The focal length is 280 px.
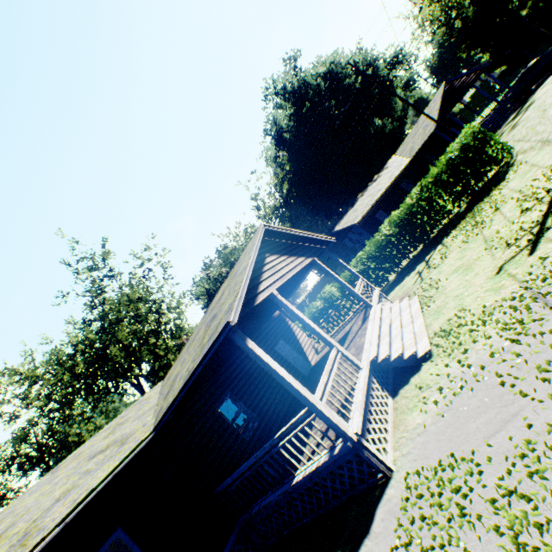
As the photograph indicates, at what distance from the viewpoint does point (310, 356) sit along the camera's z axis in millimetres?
15547

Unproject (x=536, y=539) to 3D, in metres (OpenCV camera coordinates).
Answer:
(2.85, 2.88, 3.02)

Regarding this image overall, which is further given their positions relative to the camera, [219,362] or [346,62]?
[346,62]

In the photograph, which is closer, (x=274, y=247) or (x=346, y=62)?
(x=274, y=247)

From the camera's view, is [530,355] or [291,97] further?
[291,97]

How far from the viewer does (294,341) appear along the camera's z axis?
15.8 m

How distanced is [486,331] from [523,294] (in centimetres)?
112

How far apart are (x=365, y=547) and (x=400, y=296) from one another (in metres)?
10.9

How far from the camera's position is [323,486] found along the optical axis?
752 centimetres

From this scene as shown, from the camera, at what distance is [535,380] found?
4.37 meters

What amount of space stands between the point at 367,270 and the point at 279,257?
9.89 m

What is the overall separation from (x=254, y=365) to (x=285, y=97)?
44520mm

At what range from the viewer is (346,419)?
6.68 m

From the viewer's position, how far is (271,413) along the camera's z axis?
11.2 meters

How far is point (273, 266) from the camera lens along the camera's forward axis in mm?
9805

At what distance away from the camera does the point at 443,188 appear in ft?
54.3

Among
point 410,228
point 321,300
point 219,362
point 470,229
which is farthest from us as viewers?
point 321,300

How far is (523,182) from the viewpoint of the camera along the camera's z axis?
10648mm

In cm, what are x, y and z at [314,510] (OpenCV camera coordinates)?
(98, 599, 706)

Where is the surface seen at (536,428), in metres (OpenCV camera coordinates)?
(3.63, 2.12, 3.84)

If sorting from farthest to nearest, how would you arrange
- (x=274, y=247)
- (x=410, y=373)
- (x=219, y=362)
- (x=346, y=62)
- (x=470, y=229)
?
(x=346, y=62) > (x=470, y=229) > (x=274, y=247) > (x=219, y=362) > (x=410, y=373)

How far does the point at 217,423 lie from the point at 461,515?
7654 mm

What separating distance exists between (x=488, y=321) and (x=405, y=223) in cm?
1123
